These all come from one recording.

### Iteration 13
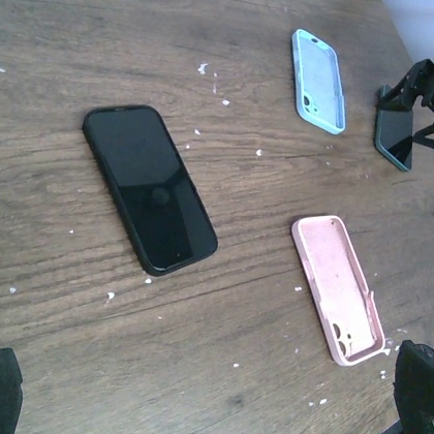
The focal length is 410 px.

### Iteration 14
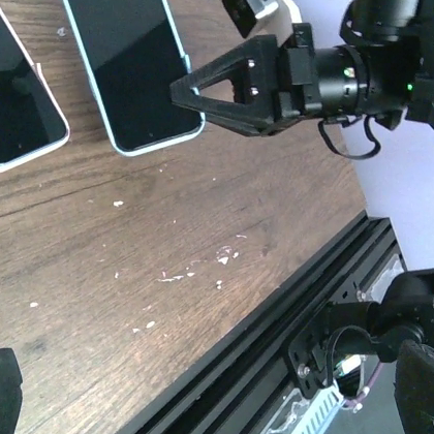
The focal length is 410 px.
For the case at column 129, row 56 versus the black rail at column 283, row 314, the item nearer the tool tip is the case.
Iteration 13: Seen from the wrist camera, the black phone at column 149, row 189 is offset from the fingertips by 4.8 centimetres left.
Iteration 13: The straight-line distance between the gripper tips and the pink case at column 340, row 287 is 36.7 centimetres.
